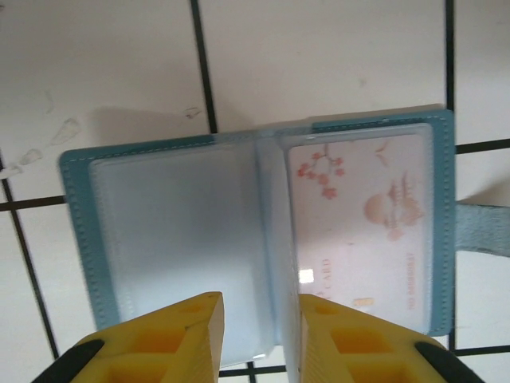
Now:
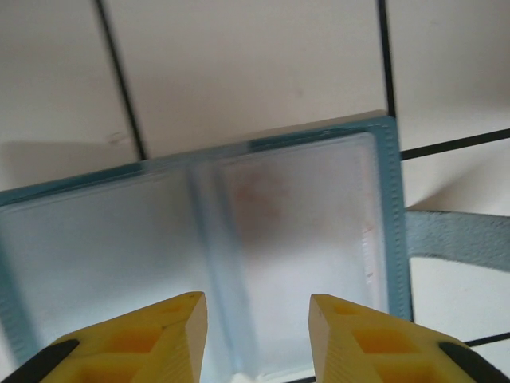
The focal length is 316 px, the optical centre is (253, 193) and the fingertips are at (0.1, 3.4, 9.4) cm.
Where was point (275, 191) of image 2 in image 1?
[333, 172]
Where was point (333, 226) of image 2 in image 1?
[385, 211]
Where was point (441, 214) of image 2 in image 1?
[492, 208]
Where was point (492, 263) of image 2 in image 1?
out of view
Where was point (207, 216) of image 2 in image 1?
[267, 191]
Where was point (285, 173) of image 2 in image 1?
[344, 155]
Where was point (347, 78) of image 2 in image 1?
[410, 72]
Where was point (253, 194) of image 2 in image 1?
[312, 173]
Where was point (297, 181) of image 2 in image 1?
[355, 164]
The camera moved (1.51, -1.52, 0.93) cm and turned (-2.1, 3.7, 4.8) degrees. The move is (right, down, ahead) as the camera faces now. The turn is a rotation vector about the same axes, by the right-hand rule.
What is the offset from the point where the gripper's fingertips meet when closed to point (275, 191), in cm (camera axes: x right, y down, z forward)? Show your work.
Same point in image 1: (333, 172)
Lens distortion: small
Without the rotation = (333, 172) rotated by (2.1, -3.7, -4.8) degrees = (309, 155)
Shift in y = 155 - 191 = -36 px
Pixels from centre = 155 - 193 = -38 px
Depth = (focal length × move down - pixels from centre × move ahead) / shift = (316 × (-1.52) - (-38) × 0.93) / (-36) = (-480.32 - (-35.34)) / (-36) = -444.98 / (-36) = 12.4 cm
Right of the camera = (x - centre x) × depth / focal length = (275 - 253) × 12.4 / 316 = 0.9 cm
Down from the camera = (y - centre y) × depth / focal length = (191 - 193) × 12.4 / 316 = -0.1 cm
Offset = (right, down, depth) - fingertips = (0.9, -0.1, 12.4) - (0.1, 3.4, 9.4) = (0.8, -3.5, 3.0) cm
Would the fingertips close on that exact spot? no
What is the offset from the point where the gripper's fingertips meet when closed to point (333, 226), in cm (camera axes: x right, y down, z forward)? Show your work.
Same point in image 1: (385, 211)
Lens distortion: small
Without the rotation = (385, 211) rotated by (2.1, -3.7, -4.8) degrees = (362, 189)
Shift in y = 189 - 226 = -37 px
Pixels from centre = 189 - 193 = -4 px
Depth = (focal length × move down - pixels from centre × move ahead) / shift = (316 × (-1.52) - (-4) × 0.93) / (-37) = (-480.32 - (-3.72)) / (-37) = -476.6 / (-37) = 12.9 cm
Right of the camera = (x - centre x) × depth / focal length = (333 - 253) × 12.9 / 316 = 3.3 cm
Down from the camera = (y - centre y) × depth / focal length = (226 - 193) × 12.9 / 316 = 1.3 cm
Offset = (right, down, depth) - fingertips = (3.3, 1.3, 12.9) - (0.1, 3.4, 9.4) = (3.2, -2.1, 3.5) cm
Would the fingertips close on that exact spot? no
